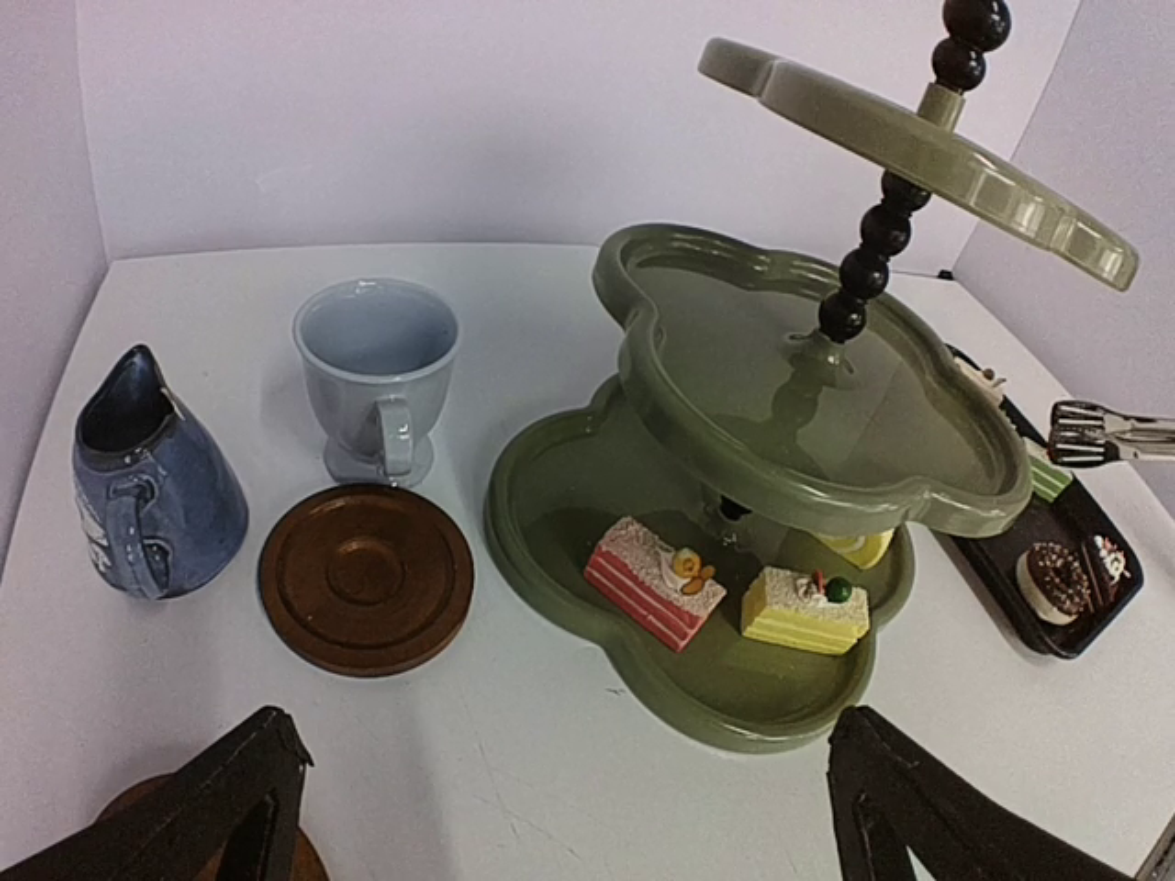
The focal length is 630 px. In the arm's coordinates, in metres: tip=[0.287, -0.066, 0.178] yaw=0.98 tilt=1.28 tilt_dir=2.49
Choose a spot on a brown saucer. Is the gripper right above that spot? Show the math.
Brown saucer: pixel (362, 575)
Going straight down, the gripper lands at: (477, 873)
Offset right in the image ≈ -0.070 m
Offset up in the image ≈ 0.136 m
Image right, in the arm's axes = (cos(yaw), sin(yaw)) = (cos(0.98), sin(0.98)) = (0.557, 0.830)
Image up, in the arm's axes = (-sin(yaw), cos(yaw)) = (-0.830, 0.557)
Move = offset right × image right + offset up × image up = -0.070 × (0.557, 0.830) + 0.136 × (-0.830, 0.557) = (-0.152, 0.018) m
Goal = tip + move = (0.287, -0.066) + (-0.152, 0.018) = (0.135, -0.048) m
Length of the move = √((-0.152)² + 0.018²) = 0.153 m
Lined up (within 0.02 m)? 0.153 ≥ 0.02, so no
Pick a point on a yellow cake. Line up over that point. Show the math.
Yellow cake: pixel (803, 610)
Going straight down, the gripper lands at: (477, 873)
Offset right in the image ≈ 0.153 m
Offset up in the image ≈ 0.127 m
Image right, in the arm's axes = (cos(yaw), sin(yaw)) = (cos(0.98), sin(0.98)) = (0.557, 0.830)
Image up, in the arm's axes = (-sin(yaw), cos(yaw)) = (-0.830, 0.557)
Move = offset right × image right + offset up × image up = 0.153 × (0.557, 0.830) + 0.127 × (-0.830, 0.557) = (-0.020, 0.198) m
Goal = tip + move = (0.287, -0.066) + (-0.020, 0.198) = (0.267, 0.132) m
Length of the move = √((-0.020)² + 0.198²) = 0.199 m
Lined up before moving (within 0.02 m)? 0.199 ≥ 0.02, so no
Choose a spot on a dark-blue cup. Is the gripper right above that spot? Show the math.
Dark-blue cup: pixel (149, 492)
Going straight down, the gripper lands at: (477, 873)
Offset right in the image ≈ -0.163 m
Offset up in the image ≈ 0.116 m
Image right, in the arm's axes = (cos(yaw), sin(yaw)) = (cos(0.98), sin(0.98)) = (0.557, 0.830)
Image up, in the arm's axes = (-sin(yaw), cos(yaw)) = (-0.830, 0.557)
Move = offset right × image right + offset up × image up = -0.163 × (0.557, 0.830) + 0.116 × (-0.830, 0.557) = (-0.187, -0.071) m
Goal = tip + move = (0.287, -0.066) + (-0.187, -0.071) = (0.100, -0.137) m
Length of the move = √((-0.187)² + (-0.071)²) = 0.200 m
Lined up (within 0.02 m)? 0.200 ≥ 0.02, so no
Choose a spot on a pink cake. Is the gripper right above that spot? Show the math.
Pink cake: pixel (656, 580)
Going straight down, the gripper lands at: (477, 873)
Offset right in the image ≈ 0.072 m
Offset up in the image ≈ 0.136 m
Image right, in the arm's axes = (cos(yaw), sin(yaw)) = (cos(0.98), sin(0.98)) = (0.557, 0.830)
Image up, in the arm's axes = (-sin(yaw), cos(yaw)) = (-0.830, 0.557)
Move = offset right × image right + offset up × image up = 0.072 × (0.557, 0.830) + 0.136 × (-0.830, 0.557) = (-0.073, 0.136) m
Goal = tip + move = (0.287, -0.066) + (-0.073, 0.136) = (0.214, 0.070) m
Length of the move = √((-0.073)² + 0.136²) = 0.154 m
Lined up (within 0.02 m)? 0.154 ≥ 0.02, so no
